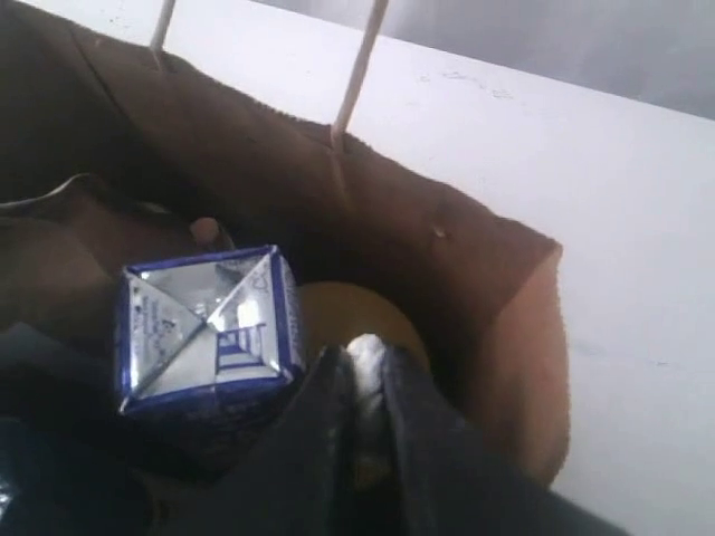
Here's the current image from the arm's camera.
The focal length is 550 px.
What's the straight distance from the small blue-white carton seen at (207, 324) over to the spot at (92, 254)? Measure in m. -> 0.038
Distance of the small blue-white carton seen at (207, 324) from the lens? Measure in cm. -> 14.3
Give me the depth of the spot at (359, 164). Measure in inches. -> 6.7
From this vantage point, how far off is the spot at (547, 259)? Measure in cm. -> 14.8
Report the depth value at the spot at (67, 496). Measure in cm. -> 12.8
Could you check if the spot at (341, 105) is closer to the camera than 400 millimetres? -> no
